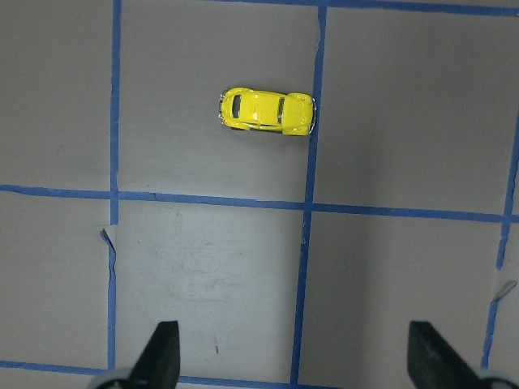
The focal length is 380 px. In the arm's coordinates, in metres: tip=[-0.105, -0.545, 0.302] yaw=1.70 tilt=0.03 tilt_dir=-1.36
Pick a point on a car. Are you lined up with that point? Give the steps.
Car: pixel (247, 109)
Going straight down, the gripper lands at: (279, 215)
Error right in the picture: about -0.036 m
Error up in the picture: about 0.126 m
Picture right, in the arm's axes = (cos(yaw), sin(yaw)) = (cos(1.70), sin(1.70)) = (-0.129, 0.992)
Picture up, in the arm's axes = (-sin(yaw), cos(yaw)) = (-0.992, -0.129)
Move = error right * picture right + error up * picture up = -0.036 * (-0.129, 0.992) + 0.126 * (-0.992, -0.129) = (-0.120, -0.052) m
Target = tip + move = (-0.105, -0.545) + (-0.120, -0.052) = (-0.225, -0.597) m
Distance to move = sqrt((-0.120)^2 + (-0.052)^2) = 0.131 m
Lined up (within 0.02 m)? 0.131 >= 0.02, so no
